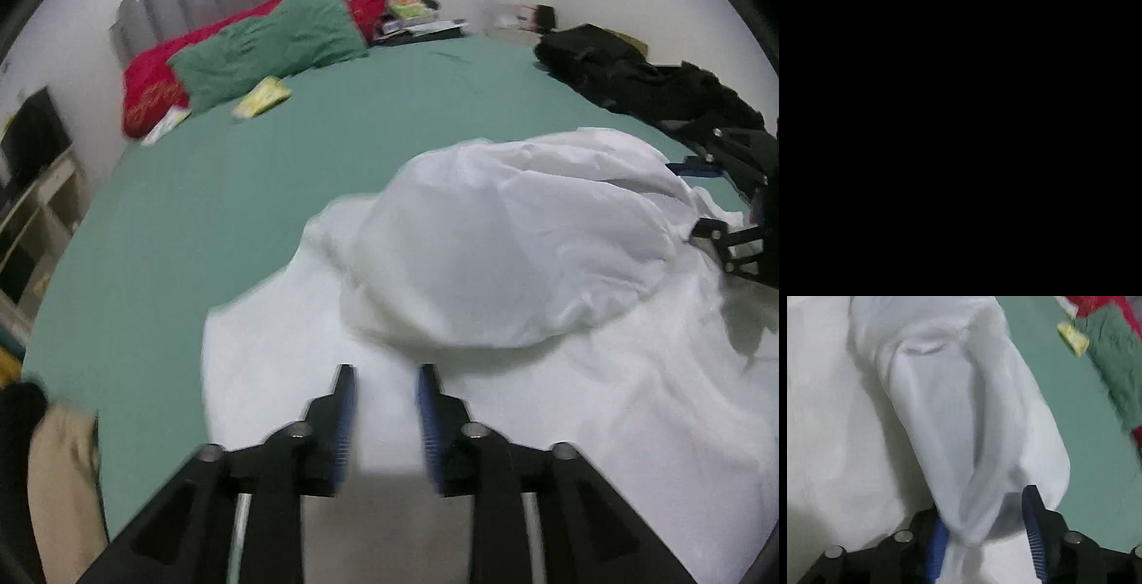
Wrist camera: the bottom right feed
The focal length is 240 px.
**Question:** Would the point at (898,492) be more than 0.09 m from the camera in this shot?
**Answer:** yes

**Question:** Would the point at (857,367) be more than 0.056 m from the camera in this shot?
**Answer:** yes

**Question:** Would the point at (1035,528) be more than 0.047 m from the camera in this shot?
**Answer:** yes

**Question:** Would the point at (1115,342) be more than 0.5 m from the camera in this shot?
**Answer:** yes

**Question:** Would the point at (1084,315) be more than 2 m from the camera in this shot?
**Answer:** no

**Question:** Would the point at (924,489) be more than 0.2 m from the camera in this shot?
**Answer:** no

